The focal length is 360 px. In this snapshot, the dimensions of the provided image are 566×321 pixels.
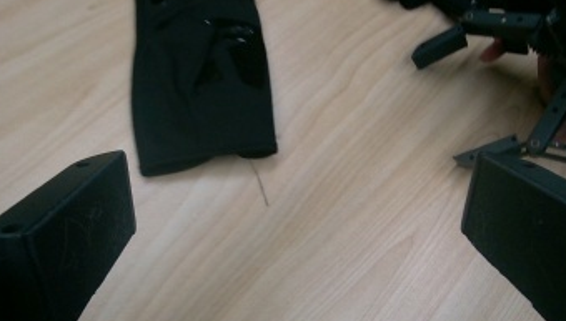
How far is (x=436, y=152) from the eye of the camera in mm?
274

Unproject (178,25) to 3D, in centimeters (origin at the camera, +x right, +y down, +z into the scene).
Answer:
(-7.8, -10.1, 27.1)

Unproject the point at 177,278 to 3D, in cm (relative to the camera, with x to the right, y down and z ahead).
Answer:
(-6.2, 7.0, 20.8)

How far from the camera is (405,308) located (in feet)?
0.720

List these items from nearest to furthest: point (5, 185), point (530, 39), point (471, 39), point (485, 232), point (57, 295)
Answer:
point (57, 295)
point (485, 232)
point (5, 185)
point (530, 39)
point (471, 39)

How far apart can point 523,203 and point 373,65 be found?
0.805 ft

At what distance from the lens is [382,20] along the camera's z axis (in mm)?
328

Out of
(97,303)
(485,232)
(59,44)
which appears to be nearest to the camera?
(485,232)

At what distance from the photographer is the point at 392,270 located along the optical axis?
22.9cm

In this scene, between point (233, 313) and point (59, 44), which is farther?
point (59, 44)

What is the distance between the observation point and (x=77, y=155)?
0.233 metres

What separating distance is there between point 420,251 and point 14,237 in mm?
231

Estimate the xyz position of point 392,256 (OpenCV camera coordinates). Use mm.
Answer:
(70, 62, 232)

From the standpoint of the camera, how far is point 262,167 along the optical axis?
0.810 feet

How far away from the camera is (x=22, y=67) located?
0.837 ft

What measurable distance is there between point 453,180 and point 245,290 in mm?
168

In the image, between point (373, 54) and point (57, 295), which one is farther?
point (373, 54)

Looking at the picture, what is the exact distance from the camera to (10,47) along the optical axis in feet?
0.856

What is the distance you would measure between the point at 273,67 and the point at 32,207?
242 millimetres

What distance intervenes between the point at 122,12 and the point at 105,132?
0.361ft

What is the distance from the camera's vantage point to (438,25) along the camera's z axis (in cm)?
33.5

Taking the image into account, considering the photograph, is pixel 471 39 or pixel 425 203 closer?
pixel 425 203

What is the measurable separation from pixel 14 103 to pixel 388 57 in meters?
0.285
